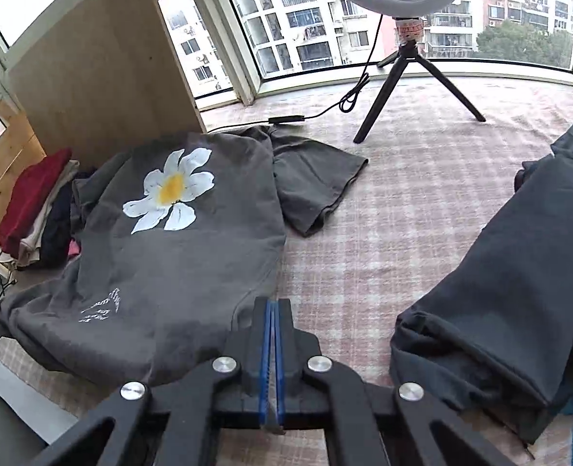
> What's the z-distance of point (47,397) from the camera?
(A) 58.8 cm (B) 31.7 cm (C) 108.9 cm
B
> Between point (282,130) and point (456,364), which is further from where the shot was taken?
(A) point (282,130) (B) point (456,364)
A
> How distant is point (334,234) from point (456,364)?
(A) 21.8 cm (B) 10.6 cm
A
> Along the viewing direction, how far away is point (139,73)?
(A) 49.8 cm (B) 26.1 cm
A
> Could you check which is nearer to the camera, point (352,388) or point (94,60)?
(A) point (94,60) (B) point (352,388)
B
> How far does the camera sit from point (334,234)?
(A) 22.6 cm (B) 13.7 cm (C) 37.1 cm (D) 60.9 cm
C
